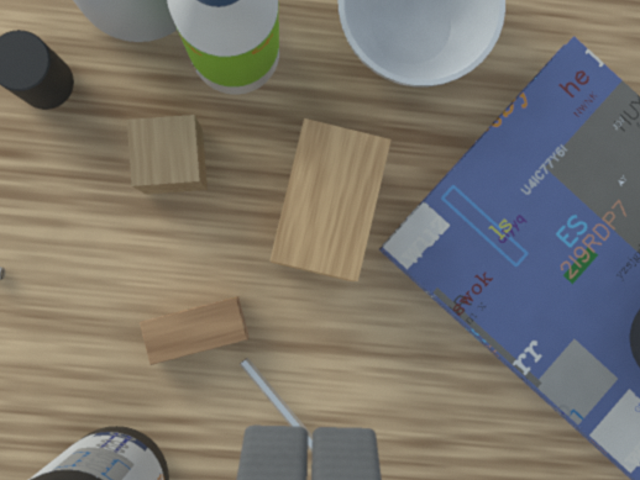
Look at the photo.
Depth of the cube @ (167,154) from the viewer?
347 mm

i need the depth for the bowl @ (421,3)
390 mm

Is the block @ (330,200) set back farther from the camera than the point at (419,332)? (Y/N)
N

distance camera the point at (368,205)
332 mm

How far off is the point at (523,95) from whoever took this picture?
379 mm

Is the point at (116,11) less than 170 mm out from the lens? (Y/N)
N

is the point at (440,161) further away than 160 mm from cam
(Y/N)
Y

